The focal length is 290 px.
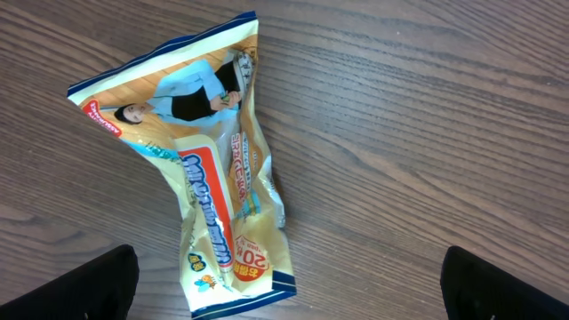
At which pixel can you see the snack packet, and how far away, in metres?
(209, 170), 0.171 metres

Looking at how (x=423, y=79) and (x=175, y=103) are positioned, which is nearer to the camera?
(x=175, y=103)

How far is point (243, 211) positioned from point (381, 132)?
13.7cm

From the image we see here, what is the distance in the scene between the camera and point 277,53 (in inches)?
9.26

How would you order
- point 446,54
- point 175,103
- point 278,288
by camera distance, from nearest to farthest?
point 175,103, point 278,288, point 446,54

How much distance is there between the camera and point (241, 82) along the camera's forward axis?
173 millimetres

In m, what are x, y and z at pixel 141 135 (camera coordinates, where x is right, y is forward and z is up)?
(-0.094, 0.189, 0.017)

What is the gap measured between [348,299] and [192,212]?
0.569 ft

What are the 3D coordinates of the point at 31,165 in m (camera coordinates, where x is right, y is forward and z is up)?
(-0.216, 0.243, -0.004)

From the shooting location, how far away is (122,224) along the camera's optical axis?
25.7 centimetres

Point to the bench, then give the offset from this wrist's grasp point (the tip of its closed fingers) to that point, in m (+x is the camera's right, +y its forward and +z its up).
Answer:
[427, 132], offset (0.126, 0.158, 0.058)

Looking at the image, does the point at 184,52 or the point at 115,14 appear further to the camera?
the point at 115,14

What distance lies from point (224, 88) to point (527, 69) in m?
0.259

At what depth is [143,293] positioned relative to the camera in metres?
0.272

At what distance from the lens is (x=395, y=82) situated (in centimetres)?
24.4

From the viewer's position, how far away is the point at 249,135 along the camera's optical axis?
19.3 cm

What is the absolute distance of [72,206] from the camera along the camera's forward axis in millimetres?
252

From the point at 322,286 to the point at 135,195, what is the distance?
193mm

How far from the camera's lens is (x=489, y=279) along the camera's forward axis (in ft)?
0.237
